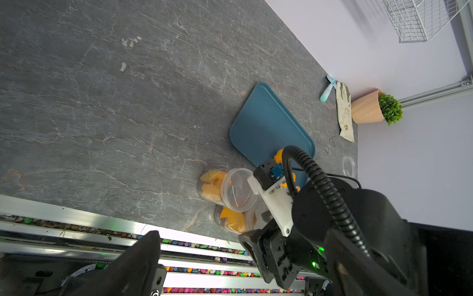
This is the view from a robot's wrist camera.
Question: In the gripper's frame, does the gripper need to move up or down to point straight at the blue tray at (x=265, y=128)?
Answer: Down.

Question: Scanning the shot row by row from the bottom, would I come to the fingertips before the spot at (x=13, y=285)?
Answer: No.

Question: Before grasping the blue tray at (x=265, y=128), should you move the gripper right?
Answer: Yes.

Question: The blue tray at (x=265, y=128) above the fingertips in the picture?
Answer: Yes.

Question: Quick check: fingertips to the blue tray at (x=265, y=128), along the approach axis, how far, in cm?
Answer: 37.7 centimeters.

